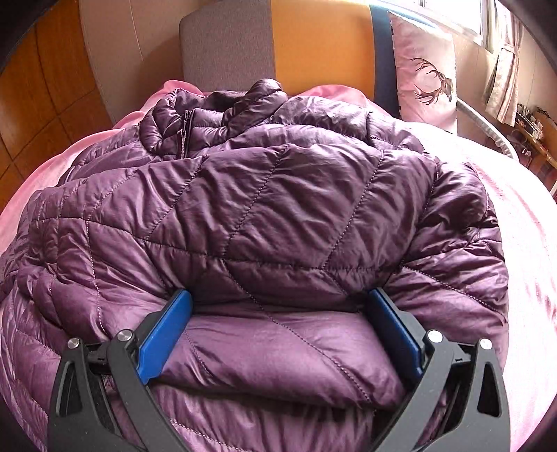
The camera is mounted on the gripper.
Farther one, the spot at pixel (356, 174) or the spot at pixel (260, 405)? The spot at pixel (356, 174).
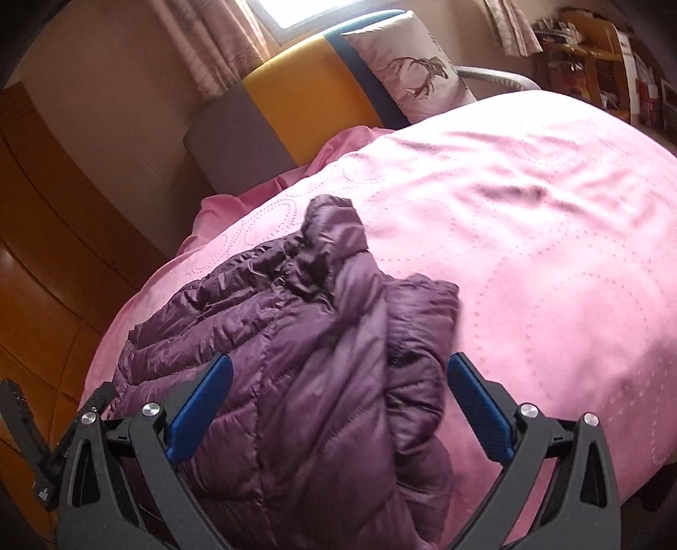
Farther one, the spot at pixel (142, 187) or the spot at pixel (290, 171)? The spot at pixel (142, 187).
